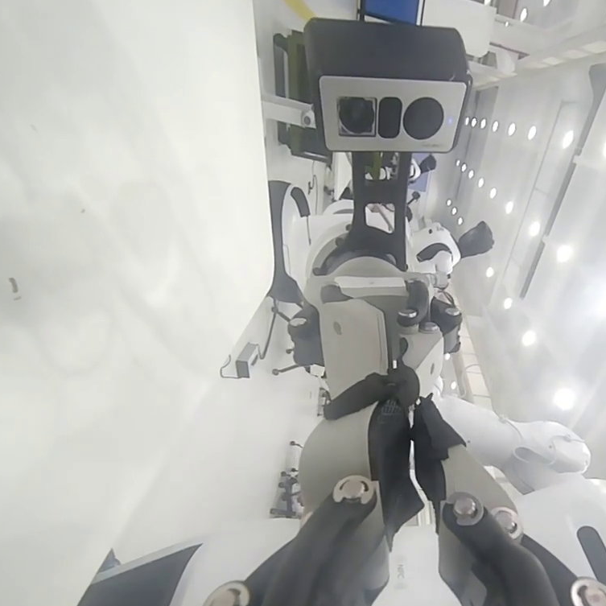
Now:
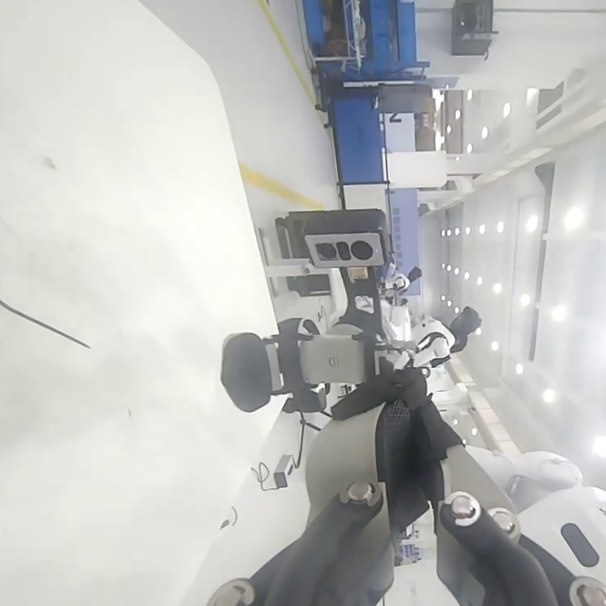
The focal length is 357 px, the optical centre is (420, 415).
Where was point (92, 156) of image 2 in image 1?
out of view
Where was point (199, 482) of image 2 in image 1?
[140, 406]
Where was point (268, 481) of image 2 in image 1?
[228, 369]
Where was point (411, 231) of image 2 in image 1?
hidden
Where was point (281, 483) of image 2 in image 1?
[243, 372]
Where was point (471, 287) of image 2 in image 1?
[482, 198]
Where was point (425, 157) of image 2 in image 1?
[470, 9]
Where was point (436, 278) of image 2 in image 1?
[447, 176]
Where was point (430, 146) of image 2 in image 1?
out of view
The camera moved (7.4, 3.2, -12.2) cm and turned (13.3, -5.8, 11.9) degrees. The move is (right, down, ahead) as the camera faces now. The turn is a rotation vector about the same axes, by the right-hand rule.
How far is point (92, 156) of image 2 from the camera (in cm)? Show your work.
Same point in image 1: out of view, so can't triangulate
Depth ≈ 33.1 cm
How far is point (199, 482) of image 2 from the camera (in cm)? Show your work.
Same point in image 1: (140, 406)
Lens distortion: small
With the camera's turn undone = (140, 406) rotated by (-13.3, 5.8, -11.9) degrees = (197, 540)
Disparity in y = 540 − 482 = 58 px
Pixels from centre = 540 − 415 = 125 px
Depth = (focal length × move down − pixels from centre × move ahead) / disparity = (357 × 3.2 − 125 × (-12.2)) / 58 = (1142.4 − (-1525)) / 58 = 2667.4 / 58 = 46.0 cm
